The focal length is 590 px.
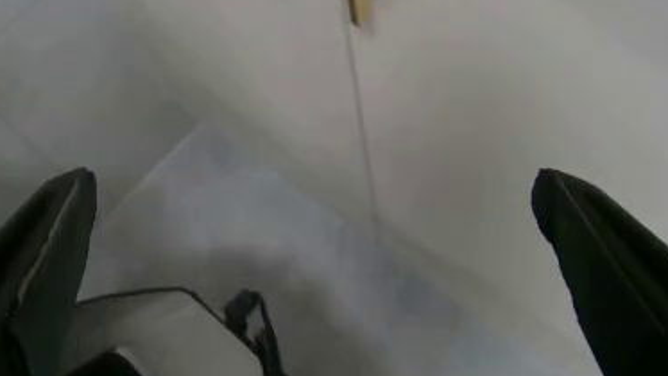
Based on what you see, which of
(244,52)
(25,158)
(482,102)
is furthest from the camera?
(25,158)

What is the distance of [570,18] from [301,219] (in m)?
0.64

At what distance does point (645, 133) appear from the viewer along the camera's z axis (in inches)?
14.02

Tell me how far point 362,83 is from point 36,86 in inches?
19.55

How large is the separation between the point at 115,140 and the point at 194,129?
159 mm

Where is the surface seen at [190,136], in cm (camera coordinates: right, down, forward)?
(-25.7, -9.1, 103.2)

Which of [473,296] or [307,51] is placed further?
[473,296]

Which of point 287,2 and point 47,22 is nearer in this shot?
point 287,2

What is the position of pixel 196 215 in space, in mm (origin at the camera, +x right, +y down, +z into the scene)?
(-230, 47, 959)

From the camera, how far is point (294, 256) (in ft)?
2.95

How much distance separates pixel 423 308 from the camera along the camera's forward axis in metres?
0.84

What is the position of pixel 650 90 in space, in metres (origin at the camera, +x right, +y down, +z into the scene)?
(0.167, -0.052, 0.329)

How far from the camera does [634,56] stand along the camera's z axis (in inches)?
12.52

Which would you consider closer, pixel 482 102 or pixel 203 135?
pixel 482 102

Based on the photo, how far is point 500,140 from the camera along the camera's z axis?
453 millimetres

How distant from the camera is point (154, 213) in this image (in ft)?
3.19

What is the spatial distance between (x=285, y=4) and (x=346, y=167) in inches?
9.97

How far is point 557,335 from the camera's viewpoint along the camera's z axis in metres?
0.68

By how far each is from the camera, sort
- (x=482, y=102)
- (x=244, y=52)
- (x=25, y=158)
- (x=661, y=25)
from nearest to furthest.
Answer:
(x=661, y=25) → (x=482, y=102) → (x=244, y=52) → (x=25, y=158)

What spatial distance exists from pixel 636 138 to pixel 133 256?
784 mm

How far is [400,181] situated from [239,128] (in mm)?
318

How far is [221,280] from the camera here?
2.956ft

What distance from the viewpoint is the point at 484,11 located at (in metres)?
0.36
